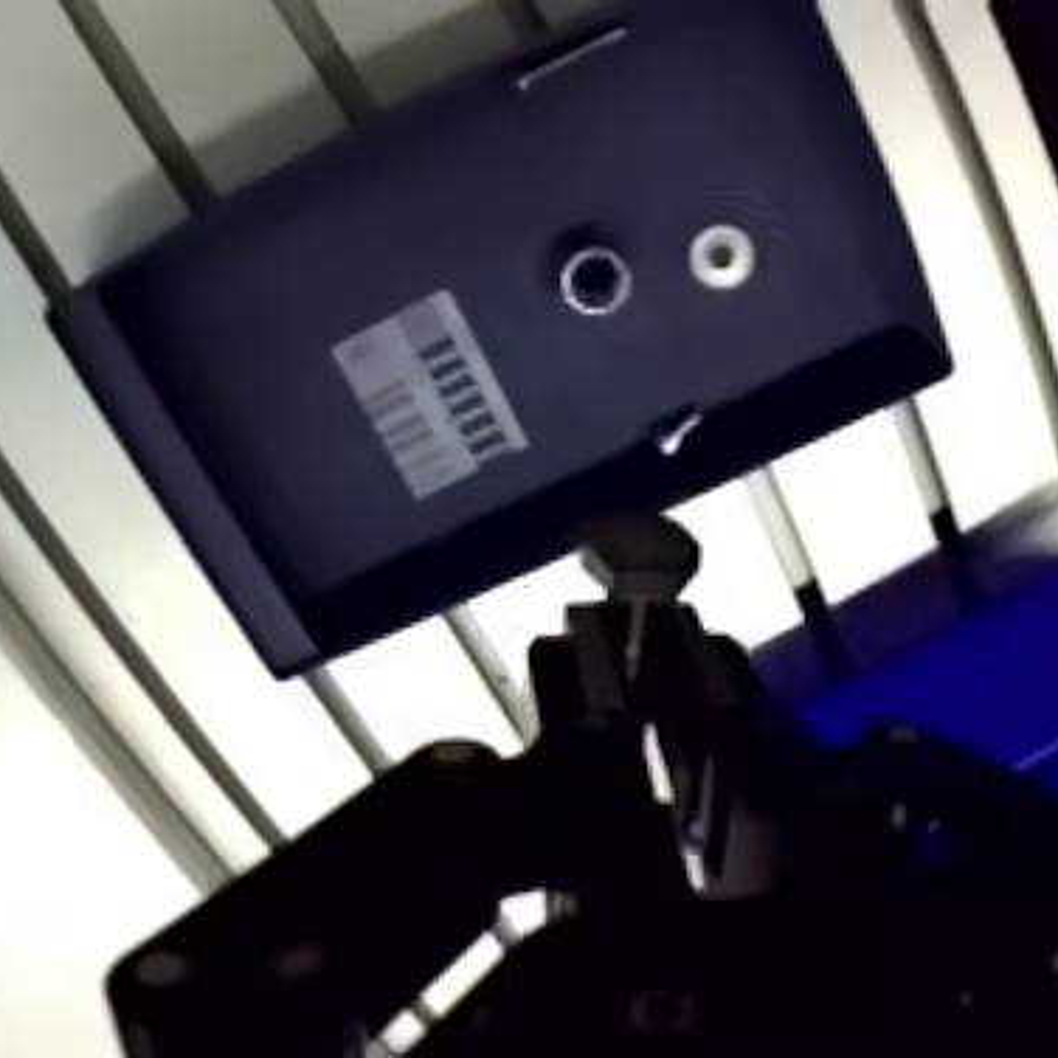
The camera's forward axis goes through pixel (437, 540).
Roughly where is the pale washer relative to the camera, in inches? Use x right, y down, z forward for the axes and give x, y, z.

3.0, -3.0, 10.9

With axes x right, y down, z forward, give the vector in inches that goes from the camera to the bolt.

1.2, 0.0, 6.7

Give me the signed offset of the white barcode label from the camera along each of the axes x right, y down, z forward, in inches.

-0.1, -1.6, 11.6

